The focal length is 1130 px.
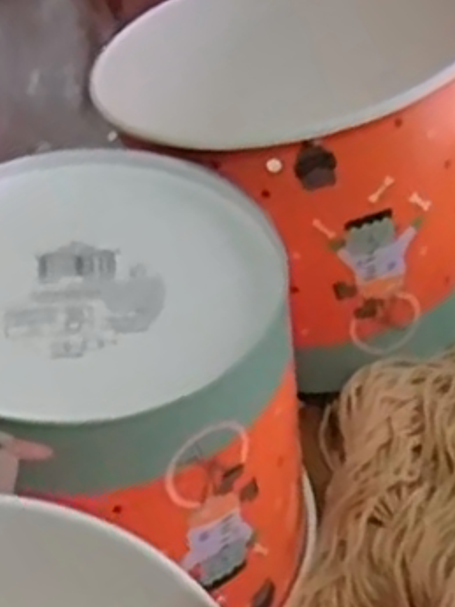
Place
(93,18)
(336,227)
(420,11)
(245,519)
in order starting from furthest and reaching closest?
(93,18), (420,11), (336,227), (245,519)

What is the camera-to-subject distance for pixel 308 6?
535 millimetres

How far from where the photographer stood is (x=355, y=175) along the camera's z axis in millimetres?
415

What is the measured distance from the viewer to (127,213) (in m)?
0.394

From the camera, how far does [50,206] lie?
393 millimetres

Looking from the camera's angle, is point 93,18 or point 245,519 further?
point 93,18

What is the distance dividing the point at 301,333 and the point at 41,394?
160mm

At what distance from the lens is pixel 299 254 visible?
435 millimetres

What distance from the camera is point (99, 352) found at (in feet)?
1.155

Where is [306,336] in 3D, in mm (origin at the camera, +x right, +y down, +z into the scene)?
(32, 14, 464)

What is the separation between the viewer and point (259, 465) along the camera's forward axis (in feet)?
1.205

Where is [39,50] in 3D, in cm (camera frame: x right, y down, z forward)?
(-9.6, -12.9, 58.8)

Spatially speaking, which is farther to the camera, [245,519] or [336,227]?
[336,227]

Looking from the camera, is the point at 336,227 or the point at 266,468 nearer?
the point at 266,468

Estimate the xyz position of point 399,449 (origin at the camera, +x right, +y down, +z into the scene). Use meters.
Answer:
(0.065, 0.056, 0.428)

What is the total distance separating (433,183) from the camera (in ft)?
1.429

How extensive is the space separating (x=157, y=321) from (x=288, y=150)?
0.087 m

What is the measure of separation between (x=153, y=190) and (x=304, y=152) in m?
0.056

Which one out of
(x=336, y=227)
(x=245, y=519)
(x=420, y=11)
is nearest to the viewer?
(x=245, y=519)

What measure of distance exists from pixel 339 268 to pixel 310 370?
65 millimetres

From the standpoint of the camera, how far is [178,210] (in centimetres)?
39.5

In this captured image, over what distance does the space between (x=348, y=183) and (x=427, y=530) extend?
131mm
